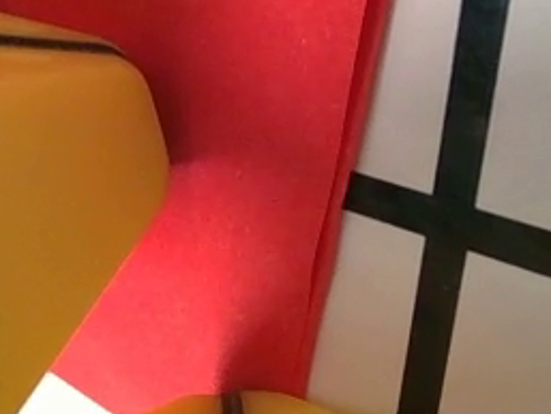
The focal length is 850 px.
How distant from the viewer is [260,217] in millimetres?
86

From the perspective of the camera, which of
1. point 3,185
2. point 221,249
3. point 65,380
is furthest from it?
point 65,380

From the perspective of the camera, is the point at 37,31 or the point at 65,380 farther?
the point at 65,380

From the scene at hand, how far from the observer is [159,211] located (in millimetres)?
94

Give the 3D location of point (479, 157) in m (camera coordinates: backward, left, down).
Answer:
(-0.073, -0.017, -0.004)

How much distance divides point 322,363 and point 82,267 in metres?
0.027

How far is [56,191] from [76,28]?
2.8cm

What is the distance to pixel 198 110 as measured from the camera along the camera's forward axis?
0.086 meters

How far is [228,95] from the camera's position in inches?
3.30

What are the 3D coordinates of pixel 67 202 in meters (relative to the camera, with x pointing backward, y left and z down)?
(-0.074, 0.018, 0.000)

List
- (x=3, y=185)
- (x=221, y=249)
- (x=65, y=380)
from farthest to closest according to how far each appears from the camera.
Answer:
(x=65, y=380) → (x=221, y=249) → (x=3, y=185)

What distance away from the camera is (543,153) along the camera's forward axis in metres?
0.069

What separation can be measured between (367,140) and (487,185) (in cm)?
1.2

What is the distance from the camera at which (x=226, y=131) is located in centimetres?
8.5

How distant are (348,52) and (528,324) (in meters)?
0.028

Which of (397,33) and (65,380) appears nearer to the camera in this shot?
(397,33)

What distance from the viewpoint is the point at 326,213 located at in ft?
0.268

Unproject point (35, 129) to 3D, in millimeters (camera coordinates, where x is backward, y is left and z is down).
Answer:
(-70, 20, -7)

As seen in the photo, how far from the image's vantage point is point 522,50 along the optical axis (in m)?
0.068

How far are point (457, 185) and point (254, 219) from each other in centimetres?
2.2

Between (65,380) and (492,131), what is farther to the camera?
(65,380)

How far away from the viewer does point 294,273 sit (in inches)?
3.38
